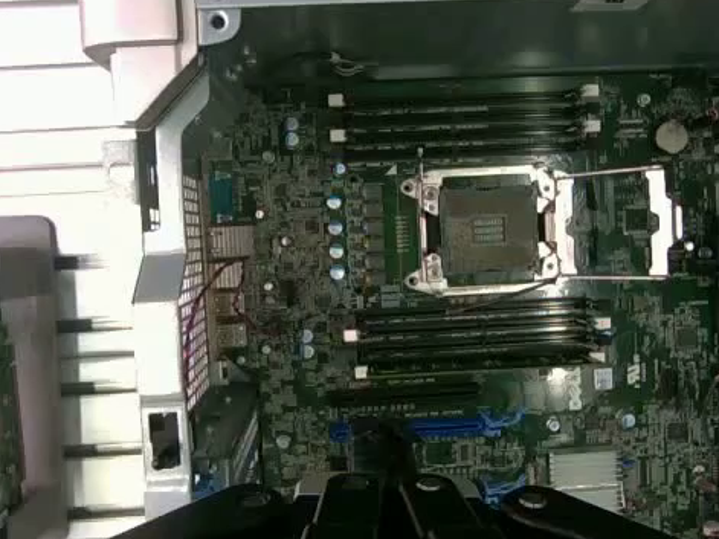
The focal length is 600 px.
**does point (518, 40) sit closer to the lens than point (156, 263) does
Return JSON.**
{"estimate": false}

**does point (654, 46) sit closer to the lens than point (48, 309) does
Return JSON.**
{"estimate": true}

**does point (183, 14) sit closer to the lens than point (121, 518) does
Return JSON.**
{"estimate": true}

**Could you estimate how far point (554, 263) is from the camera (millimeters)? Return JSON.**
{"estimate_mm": 358}

